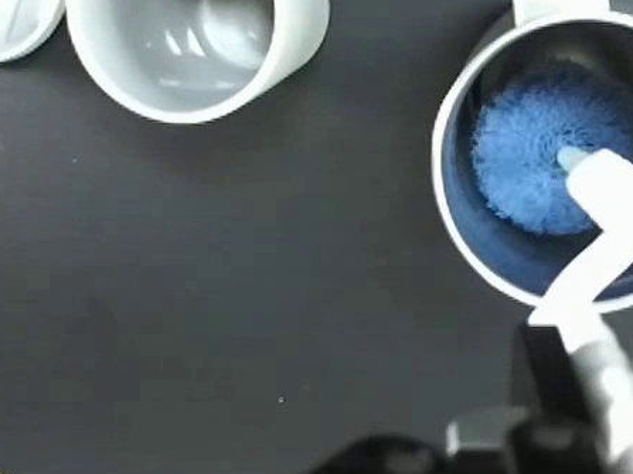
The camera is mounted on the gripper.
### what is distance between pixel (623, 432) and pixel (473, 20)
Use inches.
Roughly 15.6 inches in a straight line.

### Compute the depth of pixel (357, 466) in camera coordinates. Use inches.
About 4.7 inches from the camera.

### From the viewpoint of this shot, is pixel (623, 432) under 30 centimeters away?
Yep

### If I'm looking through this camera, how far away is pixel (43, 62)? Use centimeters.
55.5 centimeters.

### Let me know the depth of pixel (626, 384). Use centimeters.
14.4 centimeters from the camera.

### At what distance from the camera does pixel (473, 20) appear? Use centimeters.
Approximately 50.5 centimeters.

